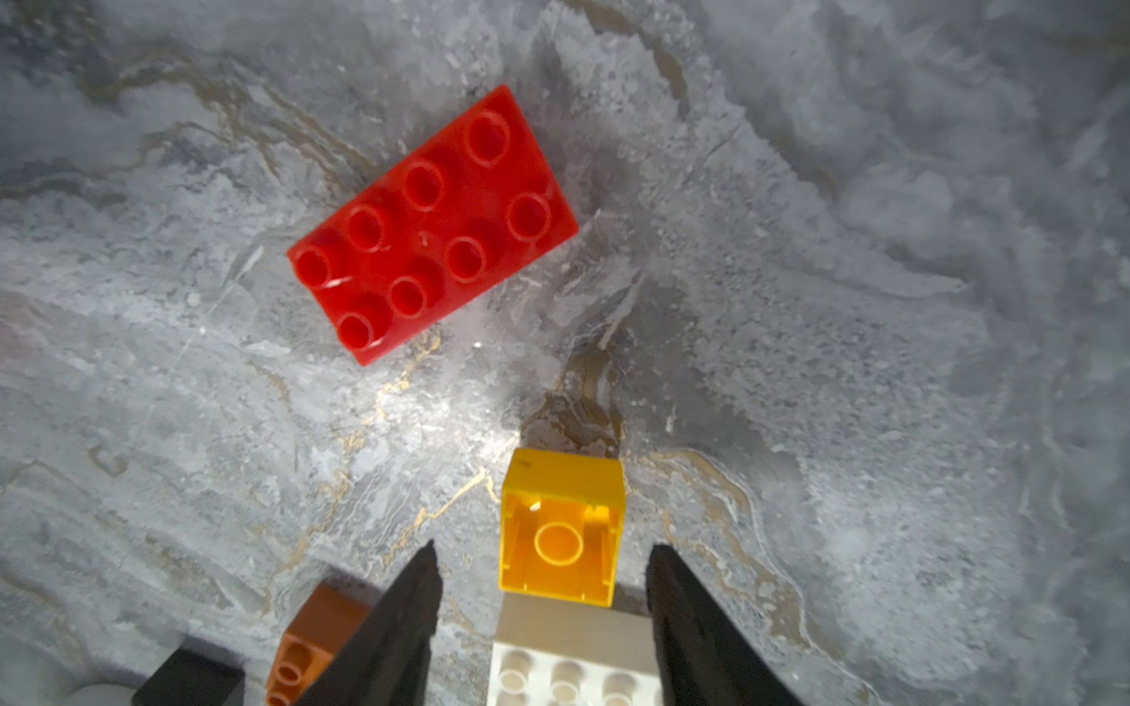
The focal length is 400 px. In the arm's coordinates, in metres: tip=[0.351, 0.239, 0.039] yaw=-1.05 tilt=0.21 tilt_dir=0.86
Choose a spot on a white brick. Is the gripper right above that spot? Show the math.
White brick: at (574, 655)
Spot straight below the gripper: (553, 534)
Offset right in the image ≈ 0.007 m
Offset up in the image ≈ -0.044 m
Image right, in the arm's axes = (cos(yaw), sin(yaw)) = (cos(-1.05), sin(-1.05)) = (0.498, -0.867)
Image up, in the arm's axes = (-sin(yaw), cos(yaw)) = (0.867, 0.498)
Move = offset right × image right + offset up × image up = 0.007 × (0.498, -0.867) + (-0.044) × (0.867, 0.498) = (-0.035, -0.028) m
Goal = tip + move = (0.351, 0.239) + (-0.035, -0.028) = (0.316, 0.211) m
Distance to move = √((-0.035)² + (-0.028)²) = 0.045 m
Lined up (within 0.02 m)? 0.045 ≥ 0.02, so no
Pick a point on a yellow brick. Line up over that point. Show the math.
Yellow brick: at (559, 489)
Spot straight below the gripper: (553, 534)
Offset right in the image ≈ 0.002 m
Offset up in the image ≈ 0.013 m
Image right, in the arm's axes = (cos(yaw), sin(yaw)) = (cos(-1.05), sin(-1.05)) = (0.498, -0.867)
Image up, in the arm's axes = (-sin(yaw), cos(yaw)) = (0.867, 0.498)
Move = offset right × image right + offset up × image up = 0.002 × (0.498, -0.867) + 0.013 × (0.867, 0.498) = (0.012, 0.005) m
Goal = tip + move = (0.351, 0.239) + (0.012, 0.005) = (0.363, 0.244) m
Distance to move = √(0.012² + 0.005²) = 0.013 m
Lined up before moving (within 0.02 m)? 0.013 < 0.02, so yes
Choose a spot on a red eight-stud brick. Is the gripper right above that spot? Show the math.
Red eight-stud brick: at (432, 226)
Spot straight below the gripper: (553, 534)
Offset right in the image ≈ -0.028 m
Offset up in the image ≈ 0.075 m
Image right, in the arm's axes = (cos(yaw), sin(yaw)) = (cos(-1.05), sin(-1.05)) = (0.498, -0.867)
Image up, in the arm's axes = (-sin(yaw), cos(yaw)) = (0.867, 0.498)
Move = offset right × image right + offset up × image up = -0.028 × (0.498, -0.867) + 0.075 × (0.867, 0.498) = (0.051, 0.062) m
Goal = tip + move = (0.351, 0.239) + (0.051, 0.062) = (0.402, 0.301) m
Distance to move = √(0.051² + 0.062²) = 0.080 m
Lined up (within 0.02 m)? 0.080 ≥ 0.02, so no
